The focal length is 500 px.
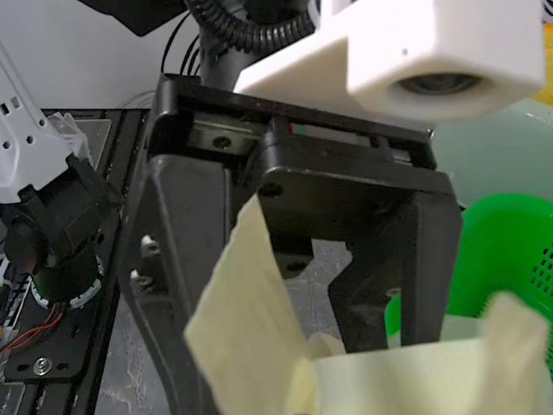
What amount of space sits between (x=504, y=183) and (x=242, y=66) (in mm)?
481

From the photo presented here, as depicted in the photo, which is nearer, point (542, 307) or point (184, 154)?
point (184, 154)

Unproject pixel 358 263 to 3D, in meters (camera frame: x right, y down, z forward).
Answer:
(0.031, 0.019, 0.191)

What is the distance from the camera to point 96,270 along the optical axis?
526mm

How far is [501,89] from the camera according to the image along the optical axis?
9.3 cm

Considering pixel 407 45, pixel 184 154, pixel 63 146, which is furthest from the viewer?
pixel 63 146

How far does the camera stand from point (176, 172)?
0.445ft

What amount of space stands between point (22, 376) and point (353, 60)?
18.62 inches

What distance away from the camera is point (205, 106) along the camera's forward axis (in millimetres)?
150

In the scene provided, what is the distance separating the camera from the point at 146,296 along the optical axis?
6.52 inches

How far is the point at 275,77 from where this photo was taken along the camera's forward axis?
0.14 metres

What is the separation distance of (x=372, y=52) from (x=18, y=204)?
0.40 metres

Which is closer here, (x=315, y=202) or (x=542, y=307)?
(x=315, y=202)

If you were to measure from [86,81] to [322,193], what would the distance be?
67.2cm

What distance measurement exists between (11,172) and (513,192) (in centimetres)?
51.0

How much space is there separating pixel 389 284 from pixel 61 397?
38.7 cm

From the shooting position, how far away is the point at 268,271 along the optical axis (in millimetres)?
104

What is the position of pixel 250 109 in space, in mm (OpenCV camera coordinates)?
(-8, -29, 153)

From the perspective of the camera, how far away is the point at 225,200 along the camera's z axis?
0.454 ft

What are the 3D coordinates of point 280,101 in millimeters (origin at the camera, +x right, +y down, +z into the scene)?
(1, -31, 154)

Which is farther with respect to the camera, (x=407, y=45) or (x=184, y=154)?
(x=184, y=154)

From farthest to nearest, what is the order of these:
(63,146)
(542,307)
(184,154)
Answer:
(542,307)
(63,146)
(184,154)

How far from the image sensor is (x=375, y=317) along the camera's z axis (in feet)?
0.63
